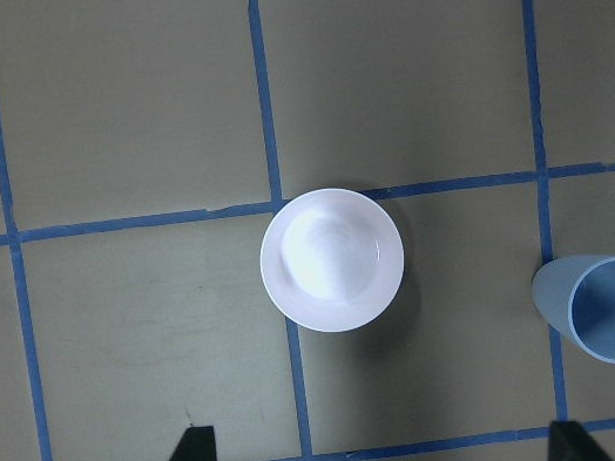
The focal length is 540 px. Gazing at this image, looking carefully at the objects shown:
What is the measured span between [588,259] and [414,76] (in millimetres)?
215

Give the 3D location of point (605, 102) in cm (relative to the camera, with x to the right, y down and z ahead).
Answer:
(26.8, -11.6, 47.9)

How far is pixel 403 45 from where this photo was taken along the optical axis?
19.08 inches

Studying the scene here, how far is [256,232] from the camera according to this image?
49.8cm

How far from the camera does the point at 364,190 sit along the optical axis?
492mm

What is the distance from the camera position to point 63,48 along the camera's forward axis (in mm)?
498

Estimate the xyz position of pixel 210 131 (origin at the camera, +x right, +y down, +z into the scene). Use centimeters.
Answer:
(-8.7, -8.8, 49.5)

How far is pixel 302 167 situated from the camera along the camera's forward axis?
0.493 m

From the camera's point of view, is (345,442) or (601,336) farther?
(345,442)

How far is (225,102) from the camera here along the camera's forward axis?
494mm

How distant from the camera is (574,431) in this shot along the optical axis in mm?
132

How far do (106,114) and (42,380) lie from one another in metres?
0.251

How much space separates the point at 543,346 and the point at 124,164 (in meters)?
0.417

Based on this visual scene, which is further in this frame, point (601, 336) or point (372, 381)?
point (372, 381)

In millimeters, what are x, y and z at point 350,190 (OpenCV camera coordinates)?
(35, -33, 449)

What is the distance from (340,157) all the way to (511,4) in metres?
0.204

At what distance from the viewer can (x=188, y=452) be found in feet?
0.428

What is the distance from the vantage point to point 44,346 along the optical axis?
0.510 metres

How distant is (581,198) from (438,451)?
268mm

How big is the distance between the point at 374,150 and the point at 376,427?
25.6cm
